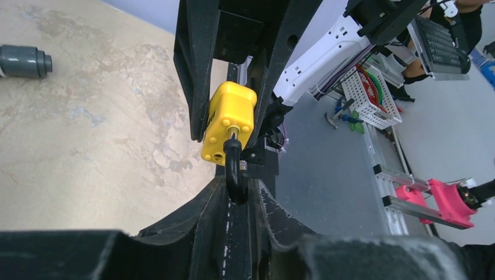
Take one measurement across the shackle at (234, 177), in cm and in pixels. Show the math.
Actual size ~ 3.7 cm
Endpoints: (229, 138), (239, 204)
Size in pixels = sqrt((239 - 229)**2 + (204 - 138)**2) = 67 px
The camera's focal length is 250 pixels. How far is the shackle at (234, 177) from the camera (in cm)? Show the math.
Depth = focal length * actual size / size in pixels = 250 * 3.7 / 67 = 13.8 cm
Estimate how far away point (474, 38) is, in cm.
129.8
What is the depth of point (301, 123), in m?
0.774
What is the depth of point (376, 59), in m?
1.327
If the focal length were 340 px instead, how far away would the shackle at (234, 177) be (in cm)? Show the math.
Depth = focal length * actual size / size in pixels = 340 * 3.7 / 67 = 18.8 cm
